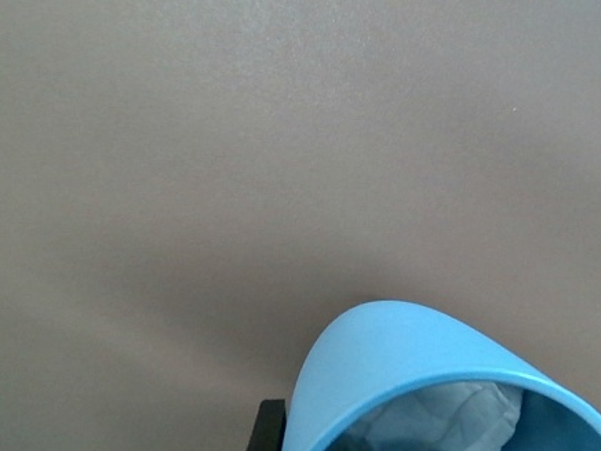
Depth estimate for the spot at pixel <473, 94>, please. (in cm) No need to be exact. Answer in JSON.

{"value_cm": 22}

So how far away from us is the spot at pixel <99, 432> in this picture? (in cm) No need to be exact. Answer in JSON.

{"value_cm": 24}

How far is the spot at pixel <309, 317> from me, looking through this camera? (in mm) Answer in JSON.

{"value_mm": 229}

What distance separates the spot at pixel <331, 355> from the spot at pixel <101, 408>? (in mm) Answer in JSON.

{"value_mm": 128}

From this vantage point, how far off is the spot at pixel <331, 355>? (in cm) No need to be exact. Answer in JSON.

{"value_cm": 16}

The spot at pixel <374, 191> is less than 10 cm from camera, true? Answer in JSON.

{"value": false}

